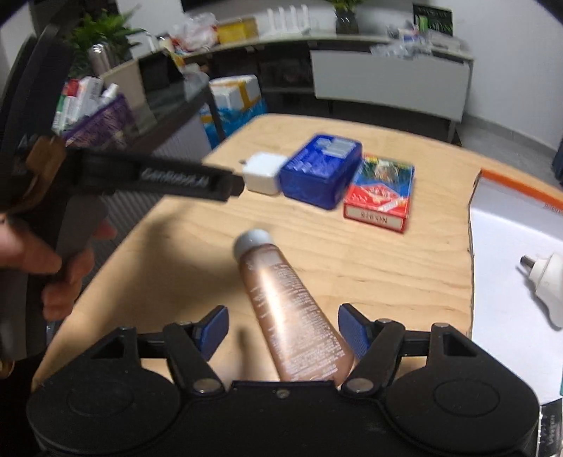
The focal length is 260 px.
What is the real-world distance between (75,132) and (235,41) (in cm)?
122.7

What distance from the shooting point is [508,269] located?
0.173 meters

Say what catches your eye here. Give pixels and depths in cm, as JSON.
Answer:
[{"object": "wooden tabletop", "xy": [352, 253], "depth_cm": 21.3}, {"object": "copper-coloured tube", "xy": [292, 316], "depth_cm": 16.1}]

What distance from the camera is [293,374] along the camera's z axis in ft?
0.464

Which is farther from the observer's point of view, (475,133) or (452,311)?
(475,133)

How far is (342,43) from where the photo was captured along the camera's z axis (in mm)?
812

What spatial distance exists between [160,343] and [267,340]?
0.087 m

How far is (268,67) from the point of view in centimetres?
104.3

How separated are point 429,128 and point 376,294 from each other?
4.075ft

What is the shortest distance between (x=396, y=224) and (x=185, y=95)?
44.2cm

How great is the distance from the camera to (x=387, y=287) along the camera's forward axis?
0.189m

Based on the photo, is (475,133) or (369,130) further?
(475,133)

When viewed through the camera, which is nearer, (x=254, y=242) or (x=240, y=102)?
(x=254, y=242)

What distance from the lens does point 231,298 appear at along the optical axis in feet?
0.662

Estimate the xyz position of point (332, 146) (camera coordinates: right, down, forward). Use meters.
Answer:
(0.053, -0.109, 0.264)

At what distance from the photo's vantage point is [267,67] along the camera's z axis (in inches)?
41.06

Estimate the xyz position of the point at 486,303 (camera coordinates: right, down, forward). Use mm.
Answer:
(163, 45, 161)

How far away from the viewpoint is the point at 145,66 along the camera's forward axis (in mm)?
461
